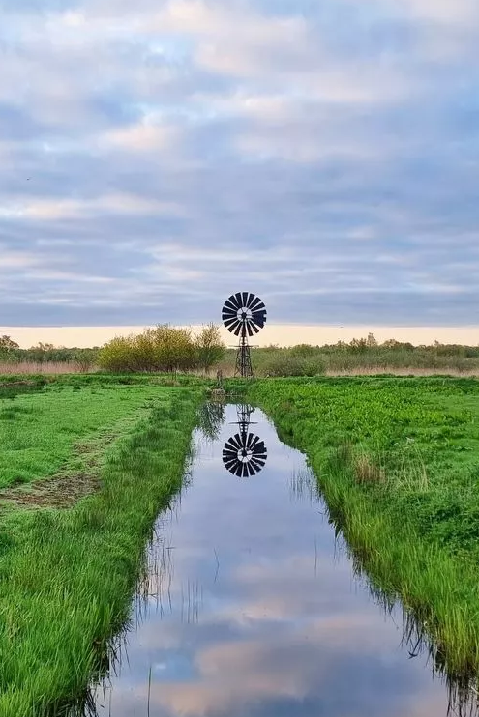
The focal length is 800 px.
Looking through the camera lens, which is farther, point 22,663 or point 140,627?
point 140,627

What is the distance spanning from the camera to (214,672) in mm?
9500

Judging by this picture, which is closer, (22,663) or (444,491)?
(22,663)

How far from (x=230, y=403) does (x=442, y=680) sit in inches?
1796

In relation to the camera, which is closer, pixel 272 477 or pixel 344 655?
pixel 344 655

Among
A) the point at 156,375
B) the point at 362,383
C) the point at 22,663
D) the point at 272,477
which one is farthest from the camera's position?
the point at 156,375

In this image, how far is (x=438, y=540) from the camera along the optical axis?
12.7 metres

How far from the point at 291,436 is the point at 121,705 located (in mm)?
24952

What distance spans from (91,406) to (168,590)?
27.8 meters

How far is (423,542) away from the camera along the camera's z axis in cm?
1285

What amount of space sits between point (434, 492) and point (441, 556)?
3489mm

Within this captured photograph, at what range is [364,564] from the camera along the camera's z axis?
46.0ft

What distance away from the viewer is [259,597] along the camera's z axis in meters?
12.5

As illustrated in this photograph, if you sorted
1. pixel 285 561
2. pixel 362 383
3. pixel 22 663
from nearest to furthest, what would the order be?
pixel 22 663 < pixel 285 561 < pixel 362 383

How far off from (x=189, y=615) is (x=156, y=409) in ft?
90.8

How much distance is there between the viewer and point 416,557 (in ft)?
40.2

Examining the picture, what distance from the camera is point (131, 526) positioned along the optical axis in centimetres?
1494

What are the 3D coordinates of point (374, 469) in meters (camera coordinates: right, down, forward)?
(3.14, 2.61, 18.46)

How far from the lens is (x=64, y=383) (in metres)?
62.6

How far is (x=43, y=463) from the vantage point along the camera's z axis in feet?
68.5

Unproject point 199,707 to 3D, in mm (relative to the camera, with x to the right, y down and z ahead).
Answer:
(-423, 3756, 8476)

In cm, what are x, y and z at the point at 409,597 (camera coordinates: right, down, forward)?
(250, 355, 1170)

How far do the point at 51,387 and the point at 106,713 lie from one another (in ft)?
165
